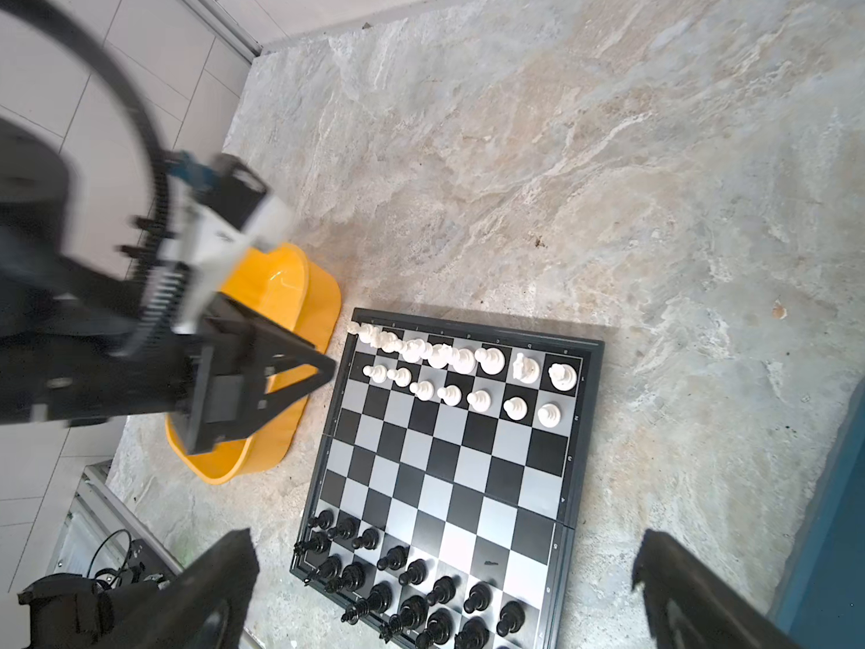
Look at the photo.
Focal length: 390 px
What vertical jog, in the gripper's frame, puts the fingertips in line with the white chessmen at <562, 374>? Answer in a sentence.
The TCP, moving up or down in the gripper's frame to center on the white chessmen at <562, 374>, needs to go 64 mm down.

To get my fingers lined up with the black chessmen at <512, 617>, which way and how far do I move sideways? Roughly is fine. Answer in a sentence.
The left/right displacement of the black chessmen at <512, 617> relative to the tool tip is 51 mm right.

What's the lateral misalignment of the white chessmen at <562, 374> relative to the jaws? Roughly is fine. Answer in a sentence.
The left-right offset of the white chessmen at <562, 374> with respect to the end effector is 88 mm right.

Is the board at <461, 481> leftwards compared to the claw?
no

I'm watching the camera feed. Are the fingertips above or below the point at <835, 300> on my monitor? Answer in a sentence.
The fingertips appear below the point at <835, 300> in the photo.

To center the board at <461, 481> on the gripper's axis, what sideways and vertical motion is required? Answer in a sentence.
In the tool frame, pointing the fingers straight at the board at <461, 481> calls for a shift of 17 mm right and 158 mm down.

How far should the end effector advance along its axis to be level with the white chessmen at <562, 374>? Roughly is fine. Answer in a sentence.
To be level with the white chessmen at <562, 374>, the gripper must still advance 173 mm.

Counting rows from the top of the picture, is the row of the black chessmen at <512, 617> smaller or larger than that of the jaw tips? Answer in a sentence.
The row number is larger for the black chessmen at <512, 617>.

